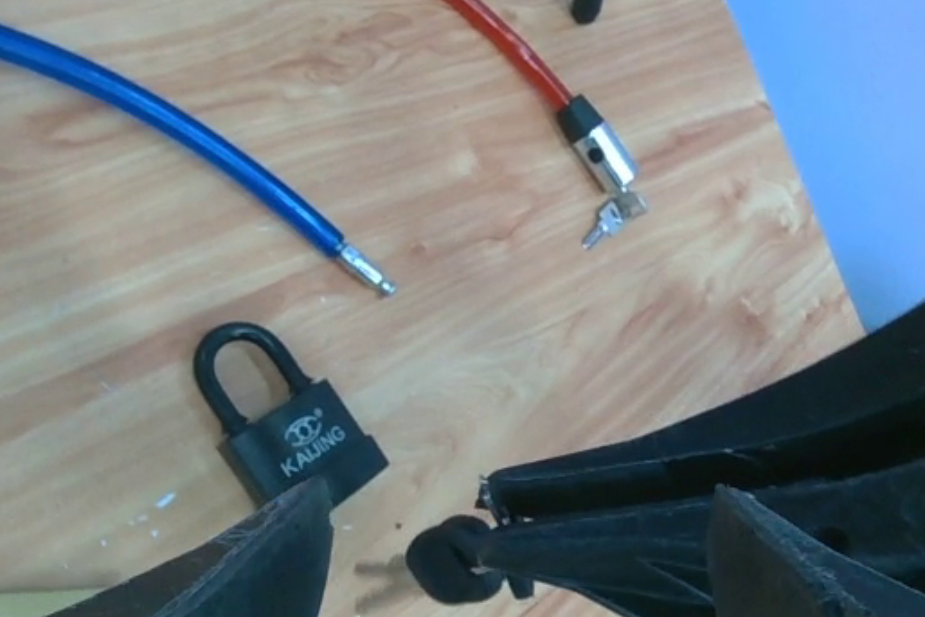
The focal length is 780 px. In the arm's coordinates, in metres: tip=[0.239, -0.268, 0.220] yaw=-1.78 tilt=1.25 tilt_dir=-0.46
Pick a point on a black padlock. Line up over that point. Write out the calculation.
Black padlock: pixel (301, 443)
Spot straight below the gripper: (196, 565)
Gap right in the image ~ 0.027 m
Gap up in the image ~ 0.049 m
Image right, in the arm's axes = (cos(yaw), sin(yaw)) = (cos(-1.78), sin(-1.78)) = (-0.208, -0.978)
Image up, in the arm's axes = (-sin(yaw), cos(yaw)) = (0.978, -0.208)
Move = gap right * image right + gap up * image up = 0.027 * (-0.208, -0.978) + 0.049 * (0.978, -0.208) = (0.042, -0.037) m
New position = tip + move = (0.239, -0.268) + (0.042, -0.037) = (0.281, -0.305) m
Length of the move = sqrt(0.042**2 + (-0.037)**2) = 0.056 m
Lined up before the move (within 0.02 m)? 0.056 >= 0.02, so no
